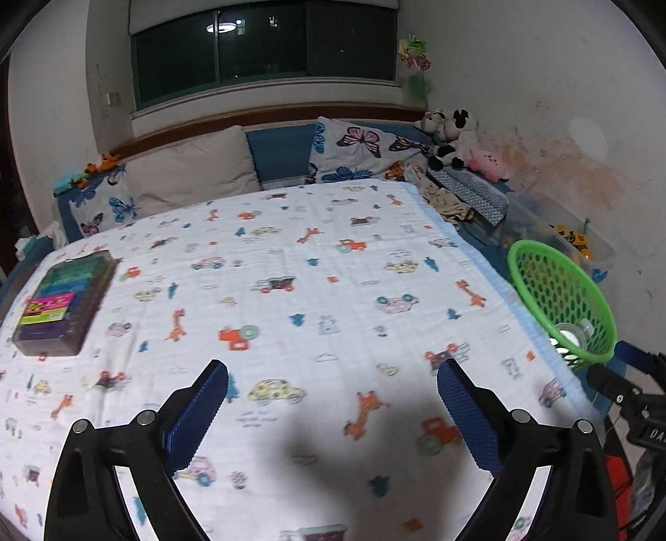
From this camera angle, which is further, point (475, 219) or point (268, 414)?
point (475, 219)

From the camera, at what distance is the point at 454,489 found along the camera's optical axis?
14.3 centimetres

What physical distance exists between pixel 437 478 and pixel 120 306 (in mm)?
448

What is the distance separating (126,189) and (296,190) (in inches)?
37.82

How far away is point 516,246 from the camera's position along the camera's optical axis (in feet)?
1.248

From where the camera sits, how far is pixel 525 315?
0.285 meters

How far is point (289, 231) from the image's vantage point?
43.5 centimetres

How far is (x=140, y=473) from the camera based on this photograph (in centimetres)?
3.7

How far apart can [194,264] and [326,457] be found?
325mm

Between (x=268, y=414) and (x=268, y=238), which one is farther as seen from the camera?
(x=268, y=238)

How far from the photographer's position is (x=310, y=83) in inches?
62.15

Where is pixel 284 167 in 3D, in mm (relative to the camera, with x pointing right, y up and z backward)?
(-234, 497, -1208)

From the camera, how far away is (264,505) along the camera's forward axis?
139 millimetres

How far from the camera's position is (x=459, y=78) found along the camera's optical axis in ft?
3.701

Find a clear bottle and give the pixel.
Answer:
(576, 333)

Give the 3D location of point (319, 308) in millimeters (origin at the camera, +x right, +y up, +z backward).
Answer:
(-15, -44, -303)

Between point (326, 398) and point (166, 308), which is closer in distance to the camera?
point (326, 398)

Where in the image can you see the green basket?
[563,303]

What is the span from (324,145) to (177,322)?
3.536 ft
